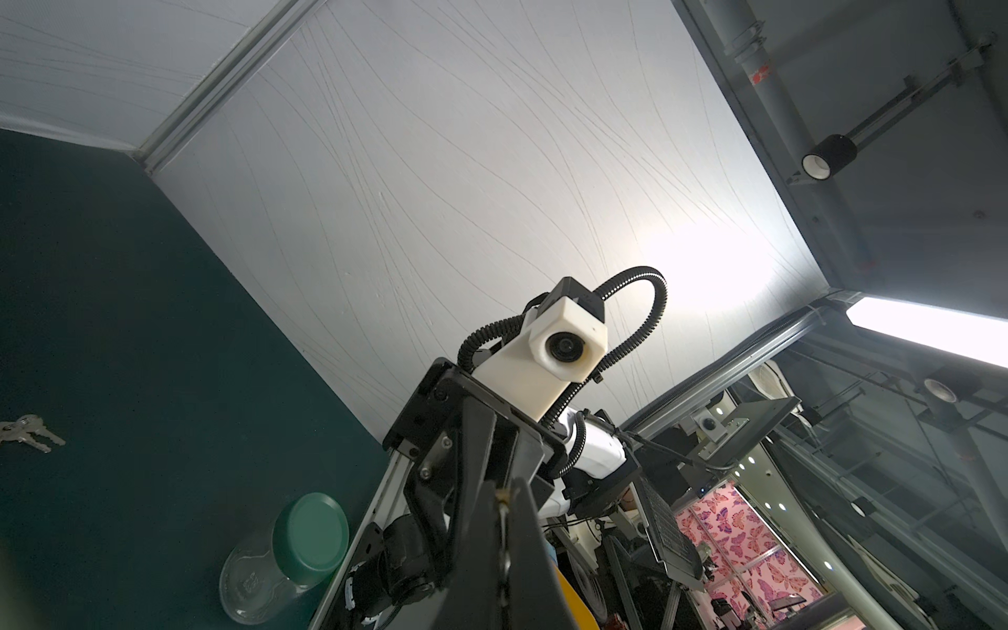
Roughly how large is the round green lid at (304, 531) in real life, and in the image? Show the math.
Physical span ~ 8.2 cm
Edge pixels: (282, 510), (338, 565)
Span in pixels = sqrt((338 - 282)**2 + (565 - 510)**2) = 78 px
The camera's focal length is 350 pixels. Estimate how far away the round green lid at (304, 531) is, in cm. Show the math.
Depth = focal length * physical span / span in pixels = 350 * 8.2 / 78 = 36.8 cm
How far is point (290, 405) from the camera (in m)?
0.60
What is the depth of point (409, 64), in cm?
66.7
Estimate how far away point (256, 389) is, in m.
0.57
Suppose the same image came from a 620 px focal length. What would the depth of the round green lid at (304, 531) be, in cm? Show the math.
Depth = focal length * physical span / span in pixels = 620 * 8.2 / 78 = 65.2 cm
